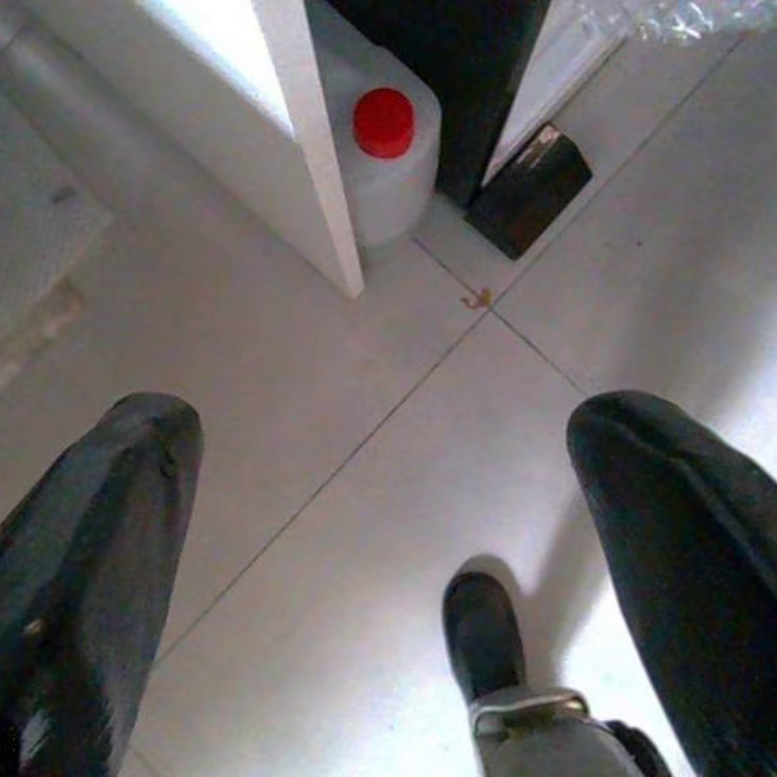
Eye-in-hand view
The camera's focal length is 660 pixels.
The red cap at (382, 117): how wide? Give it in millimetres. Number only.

42

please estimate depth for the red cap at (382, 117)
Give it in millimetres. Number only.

457

